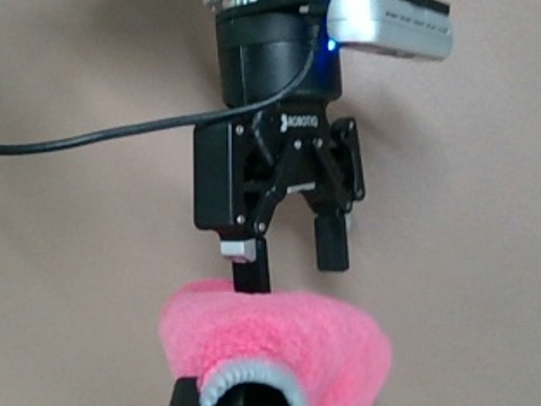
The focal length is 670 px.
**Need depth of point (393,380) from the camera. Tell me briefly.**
Looks like 54.3 centimetres.

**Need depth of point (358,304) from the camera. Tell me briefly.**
Looks like 54.7 centimetres.

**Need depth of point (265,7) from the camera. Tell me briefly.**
Looks like 36.0 centimetres.

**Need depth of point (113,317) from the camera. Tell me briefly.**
Looks like 56.2 centimetres.

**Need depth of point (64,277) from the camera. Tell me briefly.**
Looks like 56.5 centimetres.

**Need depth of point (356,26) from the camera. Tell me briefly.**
Looks like 34.9 centimetres.

